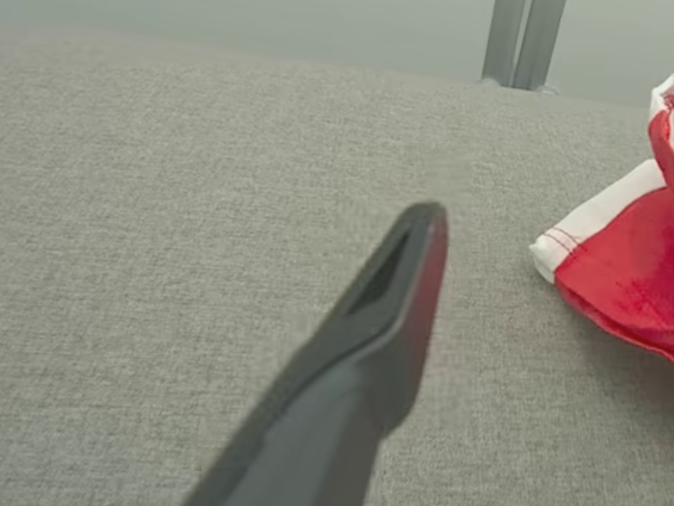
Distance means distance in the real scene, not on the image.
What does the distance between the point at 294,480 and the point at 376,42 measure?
2.452ft

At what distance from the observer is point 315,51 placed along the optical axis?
0.78m

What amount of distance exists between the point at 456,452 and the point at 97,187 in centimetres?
19.5

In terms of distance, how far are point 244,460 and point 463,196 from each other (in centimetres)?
27.4

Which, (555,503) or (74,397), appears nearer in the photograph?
(555,503)

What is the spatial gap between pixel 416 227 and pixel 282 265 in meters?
0.20

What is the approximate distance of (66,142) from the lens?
1.175 feet

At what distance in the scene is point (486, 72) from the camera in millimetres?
770

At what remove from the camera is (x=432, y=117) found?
0.41 metres

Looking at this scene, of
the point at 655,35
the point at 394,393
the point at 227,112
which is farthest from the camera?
the point at 655,35

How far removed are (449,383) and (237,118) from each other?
201mm

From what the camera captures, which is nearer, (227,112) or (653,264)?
(653,264)

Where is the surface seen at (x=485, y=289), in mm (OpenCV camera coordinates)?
(60, 15, 283)

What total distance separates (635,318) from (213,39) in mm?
667

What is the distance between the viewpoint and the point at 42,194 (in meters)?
0.33

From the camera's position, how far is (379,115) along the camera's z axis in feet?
1.31

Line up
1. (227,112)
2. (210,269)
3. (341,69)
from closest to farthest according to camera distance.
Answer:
(210,269) → (227,112) → (341,69)

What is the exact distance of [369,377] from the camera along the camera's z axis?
79 millimetres

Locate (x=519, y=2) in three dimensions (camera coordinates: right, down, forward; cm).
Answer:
(19.1, -27.7, 71.5)

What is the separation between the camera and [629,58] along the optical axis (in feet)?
2.41

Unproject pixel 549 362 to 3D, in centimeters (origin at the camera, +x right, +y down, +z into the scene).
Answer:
(7.8, 4.2, 25.3)

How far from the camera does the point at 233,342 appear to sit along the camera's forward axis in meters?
0.26

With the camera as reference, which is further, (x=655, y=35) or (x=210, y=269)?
(x=655, y=35)
